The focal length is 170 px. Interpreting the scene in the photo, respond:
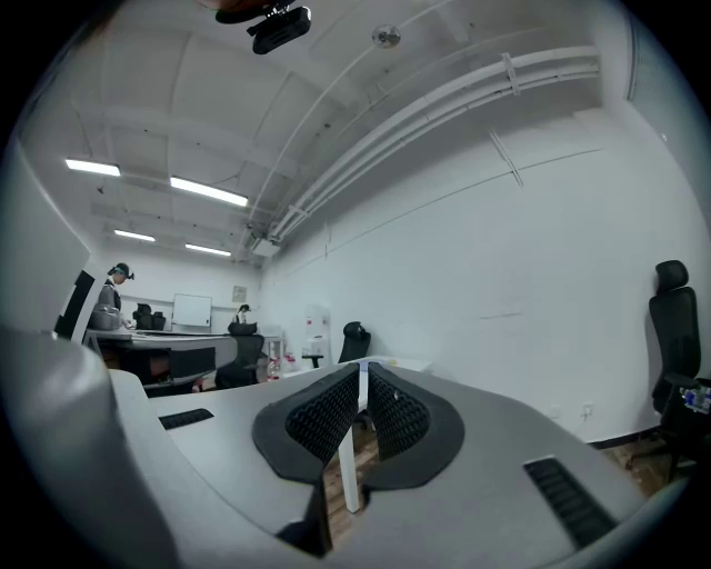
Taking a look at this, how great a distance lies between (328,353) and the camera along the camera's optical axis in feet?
7.129

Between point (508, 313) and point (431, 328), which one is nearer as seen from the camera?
point (508, 313)

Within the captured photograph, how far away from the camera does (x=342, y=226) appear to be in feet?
7.910

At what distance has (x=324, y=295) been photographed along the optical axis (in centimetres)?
246.2

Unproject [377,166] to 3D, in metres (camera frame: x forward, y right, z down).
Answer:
(2.088, 0.188, -1.679)

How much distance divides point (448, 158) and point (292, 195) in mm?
2484

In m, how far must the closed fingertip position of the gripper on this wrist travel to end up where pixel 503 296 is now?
1.302

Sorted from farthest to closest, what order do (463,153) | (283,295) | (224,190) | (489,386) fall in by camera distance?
(283,295) → (224,190) → (463,153) → (489,386)

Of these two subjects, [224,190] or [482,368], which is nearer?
[482,368]

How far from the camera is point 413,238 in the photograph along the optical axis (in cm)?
154.8

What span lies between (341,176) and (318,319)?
6.066ft

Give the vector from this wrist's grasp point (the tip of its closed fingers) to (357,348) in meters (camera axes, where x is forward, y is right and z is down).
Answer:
(1.536, -0.060, 0.586)

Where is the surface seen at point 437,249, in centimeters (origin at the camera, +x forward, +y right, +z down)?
(136.9, 63.1, -30.7)

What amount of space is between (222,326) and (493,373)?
639.4 centimetres

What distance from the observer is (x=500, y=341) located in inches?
36.92

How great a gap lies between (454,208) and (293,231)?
3.643m

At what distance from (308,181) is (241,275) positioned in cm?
443.7

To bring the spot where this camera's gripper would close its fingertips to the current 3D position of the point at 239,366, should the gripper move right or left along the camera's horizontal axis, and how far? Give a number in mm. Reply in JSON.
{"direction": "left", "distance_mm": 1219}

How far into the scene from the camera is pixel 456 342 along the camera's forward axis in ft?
3.792

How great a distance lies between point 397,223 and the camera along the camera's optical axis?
1712mm

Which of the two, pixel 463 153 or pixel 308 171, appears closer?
pixel 463 153

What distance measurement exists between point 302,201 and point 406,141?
5.121 feet

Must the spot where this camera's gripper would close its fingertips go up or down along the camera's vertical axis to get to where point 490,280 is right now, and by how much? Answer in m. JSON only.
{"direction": "up", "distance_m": 0.086}

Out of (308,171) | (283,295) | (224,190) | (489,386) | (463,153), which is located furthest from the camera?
(283,295)

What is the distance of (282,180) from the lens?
2.717 metres

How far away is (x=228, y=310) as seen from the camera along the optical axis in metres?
4.581

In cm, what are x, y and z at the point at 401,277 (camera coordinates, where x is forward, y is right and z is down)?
(159.0, 36.2, -7.5)
